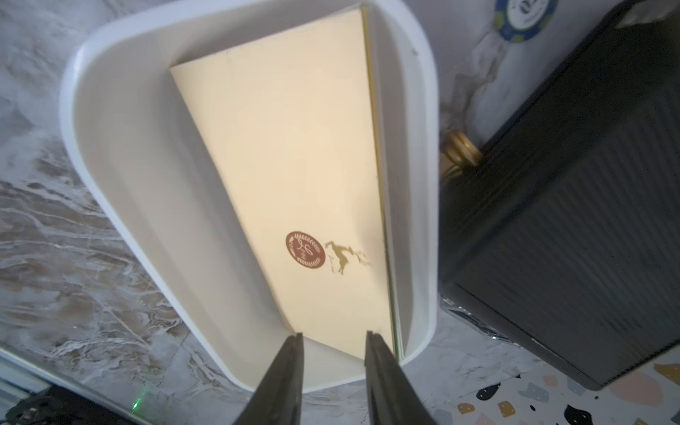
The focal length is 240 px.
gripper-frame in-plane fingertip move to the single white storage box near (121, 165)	left 10.6 cm / up 5.5 cm
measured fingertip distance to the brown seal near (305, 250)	7.2 cm
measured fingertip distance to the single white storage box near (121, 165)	12.9 cm
